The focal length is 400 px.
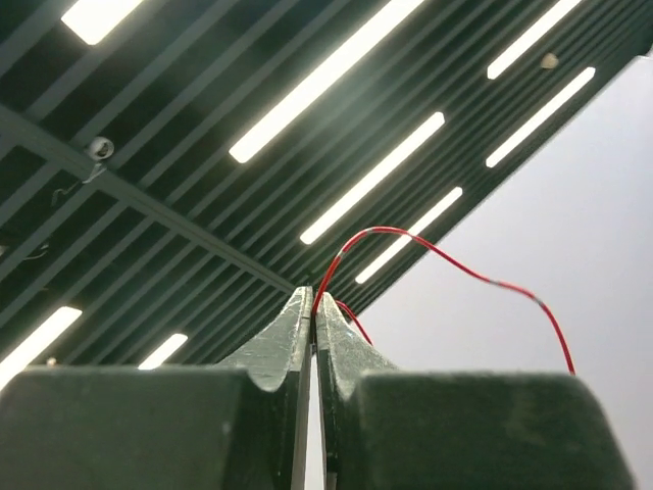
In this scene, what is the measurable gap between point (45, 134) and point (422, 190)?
1992mm

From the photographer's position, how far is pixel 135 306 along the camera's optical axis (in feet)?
6.645

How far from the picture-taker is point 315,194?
2152 mm

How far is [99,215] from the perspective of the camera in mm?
1581

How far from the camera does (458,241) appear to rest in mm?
744

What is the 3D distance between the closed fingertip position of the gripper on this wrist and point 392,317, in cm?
62.4

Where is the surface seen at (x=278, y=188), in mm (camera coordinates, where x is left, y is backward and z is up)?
(198, -1967, 296)

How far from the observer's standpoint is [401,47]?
187.5cm

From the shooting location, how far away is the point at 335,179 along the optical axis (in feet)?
7.072

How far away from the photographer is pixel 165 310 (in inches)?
82.22

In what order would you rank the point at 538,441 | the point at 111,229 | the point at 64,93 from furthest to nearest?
the point at 111,229, the point at 64,93, the point at 538,441

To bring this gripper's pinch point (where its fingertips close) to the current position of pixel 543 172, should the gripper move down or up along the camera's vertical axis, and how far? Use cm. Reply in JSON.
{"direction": "up", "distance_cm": 15.8}

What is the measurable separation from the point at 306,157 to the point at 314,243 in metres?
0.544

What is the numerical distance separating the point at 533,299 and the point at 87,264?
169.5 cm

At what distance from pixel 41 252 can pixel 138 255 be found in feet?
1.216

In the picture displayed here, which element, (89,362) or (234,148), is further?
(89,362)

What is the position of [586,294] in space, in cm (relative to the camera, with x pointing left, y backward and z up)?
(-43.8, -64.7, -7.5)

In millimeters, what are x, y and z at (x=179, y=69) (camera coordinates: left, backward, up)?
(491, -1399, 629)

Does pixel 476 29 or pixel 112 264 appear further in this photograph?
pixel 476 29

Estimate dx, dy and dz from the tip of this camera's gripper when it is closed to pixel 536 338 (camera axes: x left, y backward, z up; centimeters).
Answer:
(-36.1, -50.5, -13.0)

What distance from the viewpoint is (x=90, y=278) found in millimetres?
1723

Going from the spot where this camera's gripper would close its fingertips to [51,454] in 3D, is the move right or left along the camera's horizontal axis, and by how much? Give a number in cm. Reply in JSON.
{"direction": "left", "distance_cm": 1.8}

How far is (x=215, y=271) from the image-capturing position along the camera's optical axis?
209.4 cm

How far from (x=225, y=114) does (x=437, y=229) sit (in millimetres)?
1763

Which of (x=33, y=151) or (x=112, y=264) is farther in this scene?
(x=112, y=264)

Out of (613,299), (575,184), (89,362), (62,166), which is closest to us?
(613,299)

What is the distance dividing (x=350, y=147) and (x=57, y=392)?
2.086m
